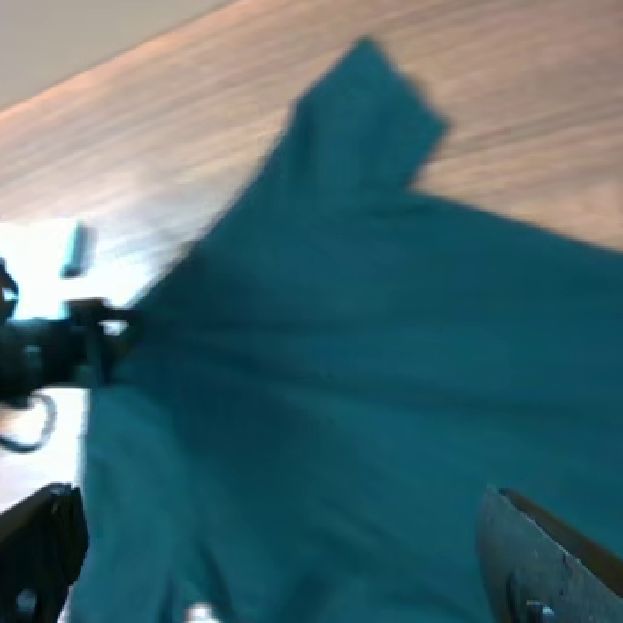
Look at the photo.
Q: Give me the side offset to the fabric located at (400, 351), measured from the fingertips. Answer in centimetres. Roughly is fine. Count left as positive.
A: -9
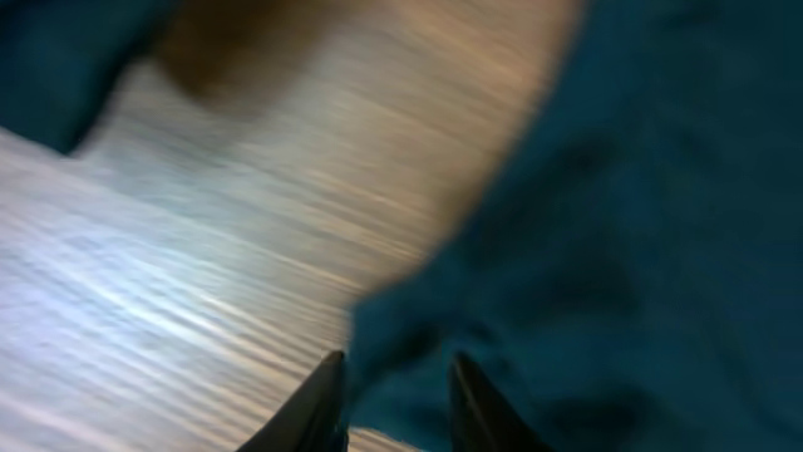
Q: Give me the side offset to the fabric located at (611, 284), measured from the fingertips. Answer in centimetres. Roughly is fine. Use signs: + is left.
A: -9
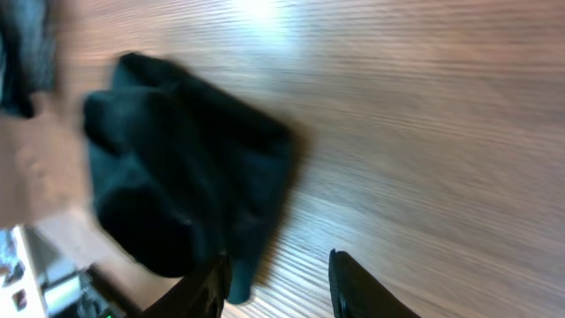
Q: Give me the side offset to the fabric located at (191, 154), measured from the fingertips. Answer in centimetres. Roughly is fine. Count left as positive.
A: +6
